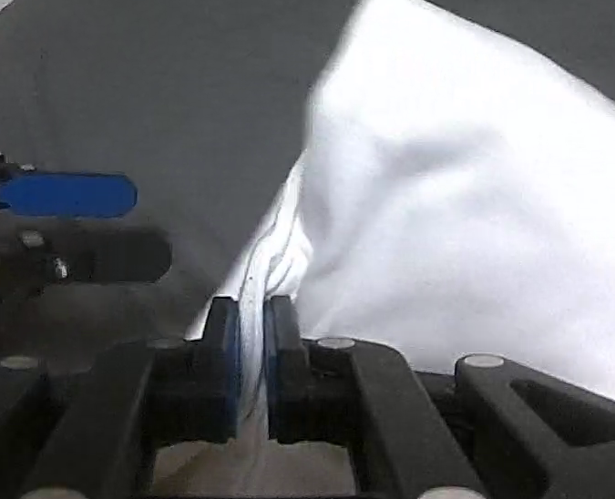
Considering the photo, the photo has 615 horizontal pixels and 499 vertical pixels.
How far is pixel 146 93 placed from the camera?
1.328ft

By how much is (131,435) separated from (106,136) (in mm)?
358

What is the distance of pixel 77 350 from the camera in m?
0.335

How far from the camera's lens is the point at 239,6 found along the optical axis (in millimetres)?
403

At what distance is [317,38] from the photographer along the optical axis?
359 millimetres

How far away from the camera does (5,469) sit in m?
0.068

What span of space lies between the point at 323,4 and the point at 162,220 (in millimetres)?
154

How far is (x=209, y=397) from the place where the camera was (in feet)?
0.309

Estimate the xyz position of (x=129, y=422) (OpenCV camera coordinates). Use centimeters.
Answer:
(-2.0, 2.1, 7.5)

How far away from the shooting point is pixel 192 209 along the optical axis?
34.4 cm

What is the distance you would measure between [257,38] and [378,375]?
1.063 ft

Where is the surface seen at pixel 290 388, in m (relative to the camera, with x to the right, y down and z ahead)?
(-0.002, 0.021, 0.099)

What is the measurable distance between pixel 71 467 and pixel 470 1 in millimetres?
316

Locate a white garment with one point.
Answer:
(514, 196)

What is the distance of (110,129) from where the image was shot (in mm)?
405
